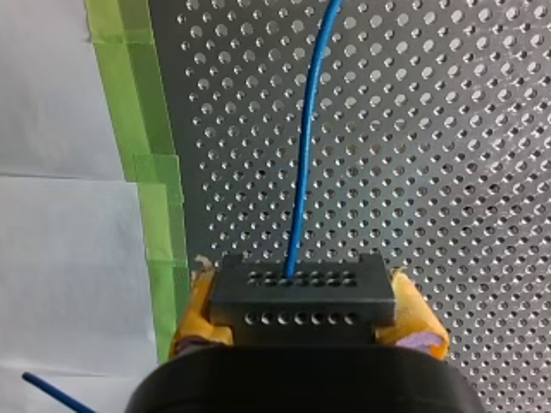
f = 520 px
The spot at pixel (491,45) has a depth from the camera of forty centimetres.
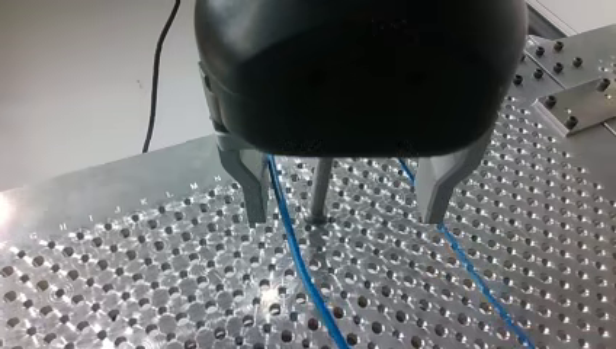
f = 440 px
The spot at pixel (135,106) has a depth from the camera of one hundred thirty centimetres.
